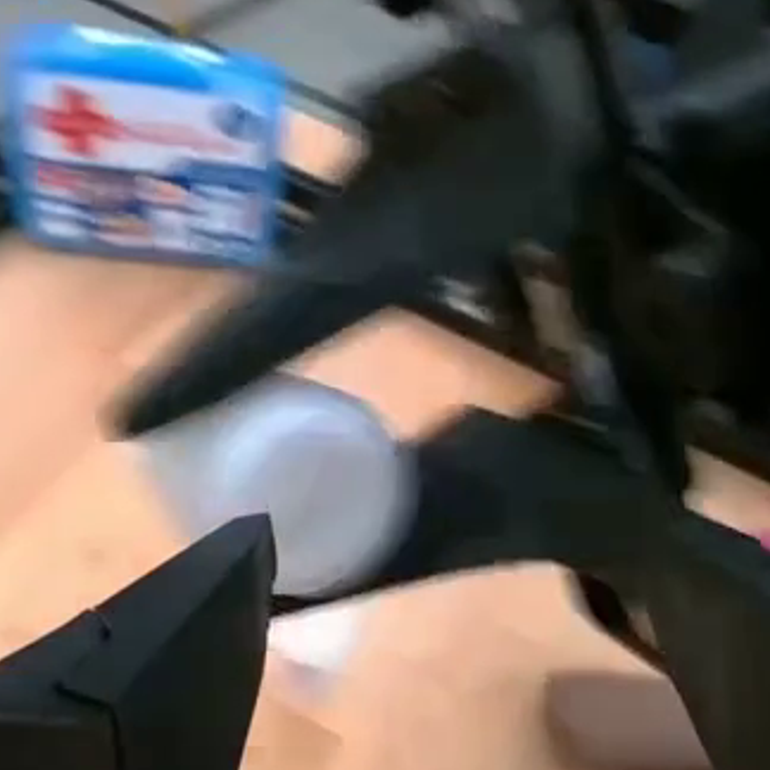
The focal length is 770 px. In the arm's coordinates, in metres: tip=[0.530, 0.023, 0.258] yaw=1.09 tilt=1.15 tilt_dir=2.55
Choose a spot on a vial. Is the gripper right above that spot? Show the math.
Vial: pixel (286, 481)
Where the gripper would land: below the picture
Gap right in the picture ≈ -0.024 m
Gap up in the picture ≈ 0.012 m
Picture right, in the arm's axes = (cos(yaw), sin(yaw)) = (cos(1.09), sin(1.09)) = (0.462, 0.887)
Picture up, in the arm's axes = (-sin(yaw), cos(yaw)) = (-0.887, 0.462)
Move = gap right * picture right + gap up * picture up = -0.024 * (0.462, 0.887) + 0.012 * (-0.887, 0.462) = (-0.022, -0.016) m
New position = tip + move = (0.530, 0.023) + (-0.022, -0.016) = (0.508, 0.007) m
Distance to move = sqrt((-0.022)^2 + (-0.016)^2) = 0.027 m
Lined up (within 0.02 m)? 0.027 >= 0.02, so no
